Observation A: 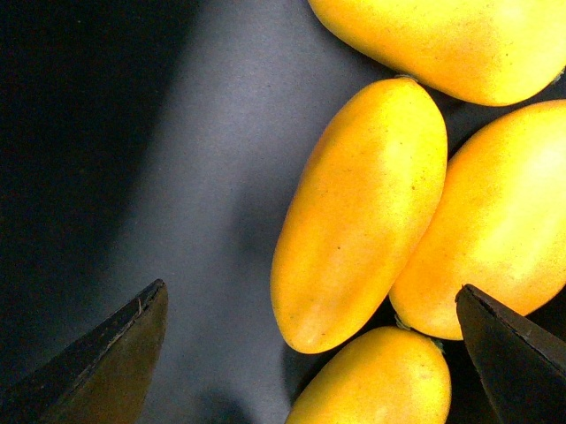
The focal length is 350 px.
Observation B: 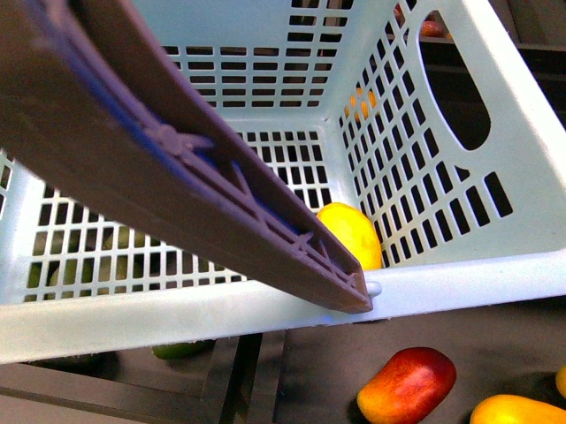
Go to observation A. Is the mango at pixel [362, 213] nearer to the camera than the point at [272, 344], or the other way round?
the mango at pixel [362, 213]
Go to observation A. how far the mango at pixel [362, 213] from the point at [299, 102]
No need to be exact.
~7 cm
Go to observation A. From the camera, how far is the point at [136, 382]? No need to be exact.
~8 cm
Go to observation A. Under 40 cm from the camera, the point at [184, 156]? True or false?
true
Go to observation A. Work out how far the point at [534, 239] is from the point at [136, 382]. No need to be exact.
~14 cm
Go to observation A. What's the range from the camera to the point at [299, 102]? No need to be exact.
~17 cm
